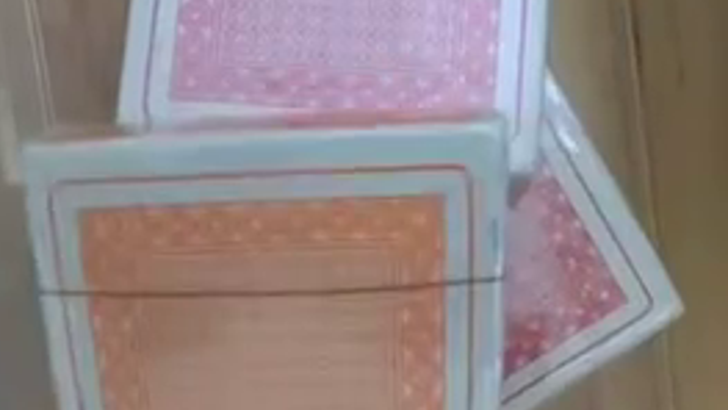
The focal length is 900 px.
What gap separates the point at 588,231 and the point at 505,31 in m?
0.042

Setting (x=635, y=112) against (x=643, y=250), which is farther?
(x=635, y=112)

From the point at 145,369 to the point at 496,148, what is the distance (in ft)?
0.195

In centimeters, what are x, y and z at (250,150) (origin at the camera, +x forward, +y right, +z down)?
(12.7, -1.6, -0.7)

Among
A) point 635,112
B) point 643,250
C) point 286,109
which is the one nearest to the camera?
point 286,109

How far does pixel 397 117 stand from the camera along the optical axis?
0.450 feet

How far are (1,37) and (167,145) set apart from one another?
0.072m

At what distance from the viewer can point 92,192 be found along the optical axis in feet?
0.412

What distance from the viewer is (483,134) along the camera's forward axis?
0.130 m

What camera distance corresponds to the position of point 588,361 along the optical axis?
16.7cm

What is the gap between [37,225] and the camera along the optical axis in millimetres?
125

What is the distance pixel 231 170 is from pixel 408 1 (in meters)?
0.042

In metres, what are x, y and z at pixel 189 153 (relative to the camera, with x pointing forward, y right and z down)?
(0.127, -0.025, -0.007)

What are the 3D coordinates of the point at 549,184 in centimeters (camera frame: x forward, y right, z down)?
(16.7, 3.3, -0.3)

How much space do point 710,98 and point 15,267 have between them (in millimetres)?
147

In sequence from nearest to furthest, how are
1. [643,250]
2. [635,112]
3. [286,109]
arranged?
[286,109], [643,250], [635,112]

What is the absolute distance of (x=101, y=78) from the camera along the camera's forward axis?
0.589 feet

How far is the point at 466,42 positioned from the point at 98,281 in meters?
0.067

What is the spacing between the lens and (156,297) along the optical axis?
127 millimetres

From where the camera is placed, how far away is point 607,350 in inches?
6.61

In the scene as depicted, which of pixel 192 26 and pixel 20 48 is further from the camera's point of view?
pixel 20 48

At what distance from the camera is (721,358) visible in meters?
0.194
